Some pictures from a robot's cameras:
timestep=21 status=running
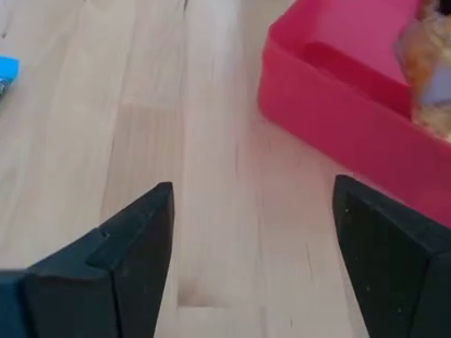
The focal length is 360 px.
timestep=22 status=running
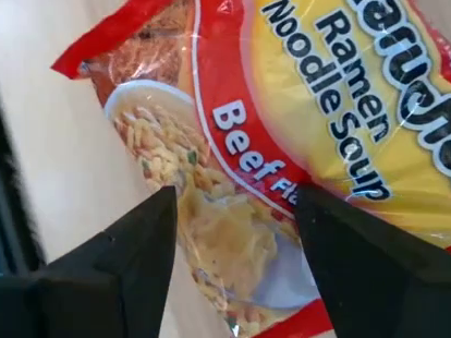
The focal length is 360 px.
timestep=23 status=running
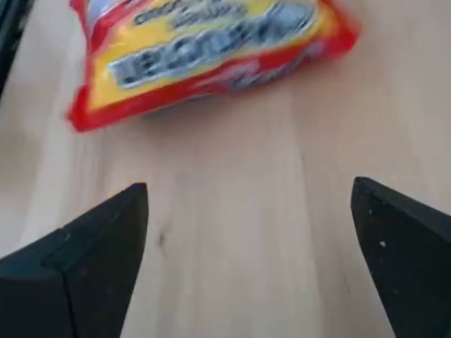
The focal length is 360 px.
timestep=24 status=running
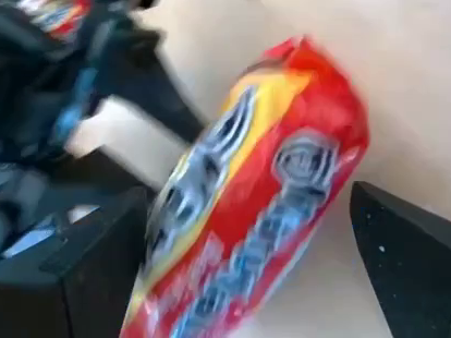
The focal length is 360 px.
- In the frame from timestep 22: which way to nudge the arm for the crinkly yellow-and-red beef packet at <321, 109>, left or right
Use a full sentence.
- Measured against the claw, the crinkly yellow-and-red beef packet at <321, 109> lies right.
